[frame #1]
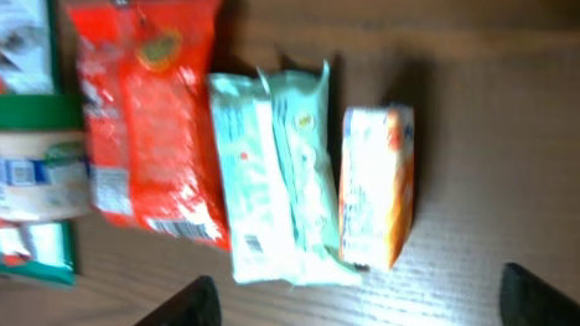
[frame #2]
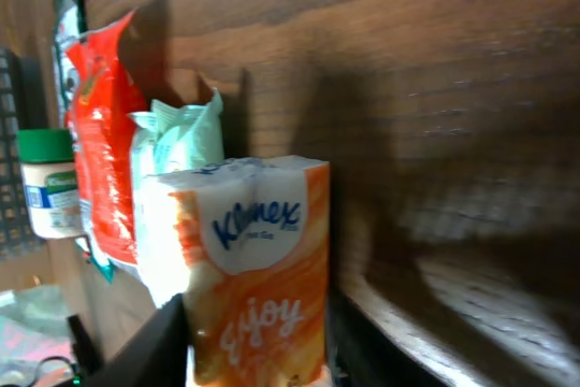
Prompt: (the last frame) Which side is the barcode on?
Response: left

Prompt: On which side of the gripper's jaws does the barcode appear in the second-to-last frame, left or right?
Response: left

